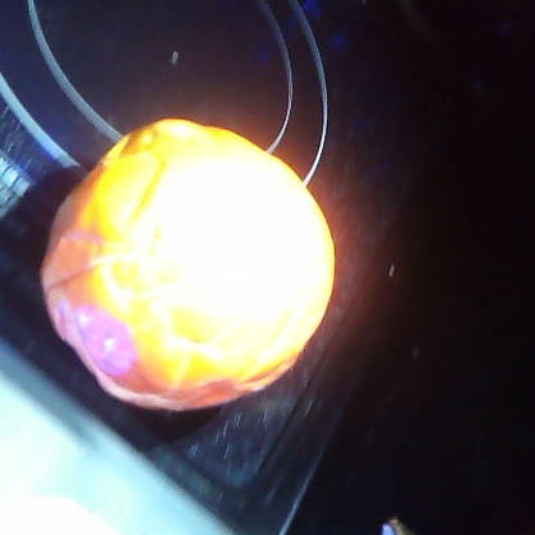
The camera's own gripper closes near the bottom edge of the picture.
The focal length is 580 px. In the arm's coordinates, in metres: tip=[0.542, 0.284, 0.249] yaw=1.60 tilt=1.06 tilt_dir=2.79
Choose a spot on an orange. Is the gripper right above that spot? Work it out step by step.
Orange: at (187, 262)
Spot straight below the gripper: (20, 532)
Offset right in the image ≈ 0.009 m
Offset up in the image ≈ 0.056 m
Image right, in the arm's axes = (cos(yaw), sin(yaw)) = (cos(1.60), sin(1.60)) = (-0.029, 1.000)
Image up, in the arm's axes = (-sin(yaw), cos(yaw)) = (-1.000, -0.029)
Move = offset right × image right + offset up × image up = 0.009 × (-0.029, 1.000) + 0.056 × (-1.000, -0.029) = (-0.056, 0.007) m
Target = tip + move = (0.542, 0.284) + (-0.056, 0.007) = (0.486, 0.291) m
Length of the move = √((-0.056)² + 0.007²) = 0.056 m
Lined up (within 0.02 m)? 0.056 ≥ 0.02, so no
